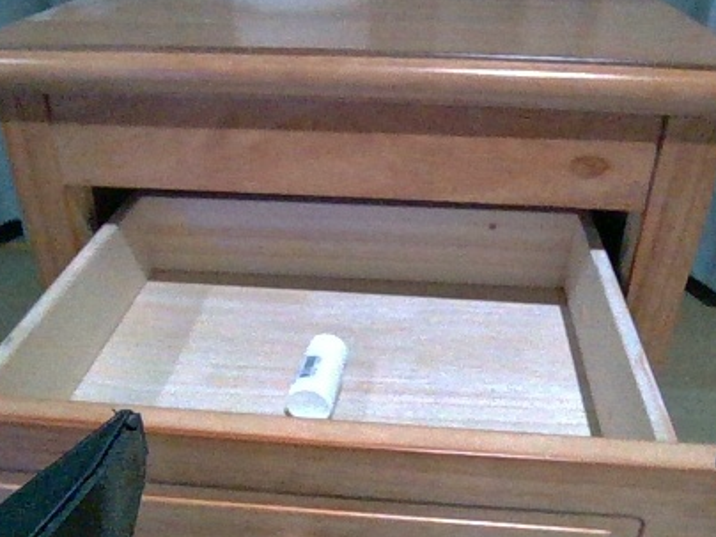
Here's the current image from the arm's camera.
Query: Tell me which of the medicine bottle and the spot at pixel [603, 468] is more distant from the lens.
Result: medicine bottle
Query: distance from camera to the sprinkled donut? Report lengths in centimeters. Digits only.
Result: Not in frame.
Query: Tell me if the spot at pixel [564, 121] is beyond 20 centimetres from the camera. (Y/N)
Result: Y.
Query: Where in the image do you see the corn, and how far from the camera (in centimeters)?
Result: Not found.
